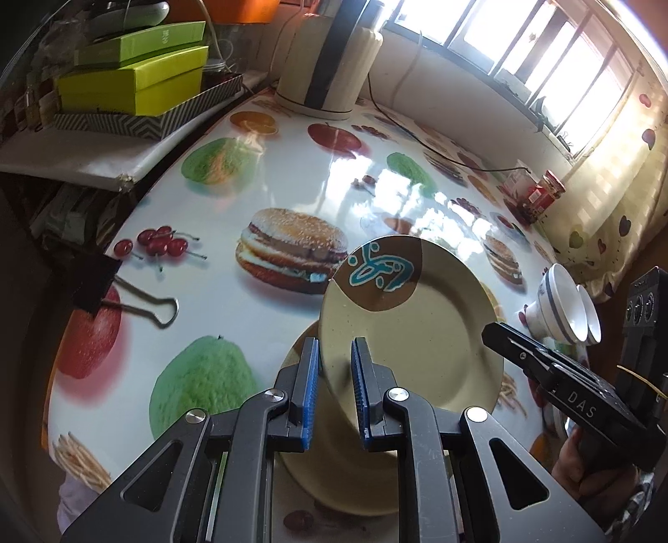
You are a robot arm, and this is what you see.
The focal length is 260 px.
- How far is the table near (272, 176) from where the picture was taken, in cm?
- 24.9 cm
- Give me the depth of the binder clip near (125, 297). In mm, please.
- 143 mm
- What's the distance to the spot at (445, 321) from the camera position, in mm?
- 169 mm
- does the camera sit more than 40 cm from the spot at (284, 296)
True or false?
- false
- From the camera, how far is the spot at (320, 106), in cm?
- 34.1 cm
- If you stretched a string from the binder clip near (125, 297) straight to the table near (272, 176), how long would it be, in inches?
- 7.2 in
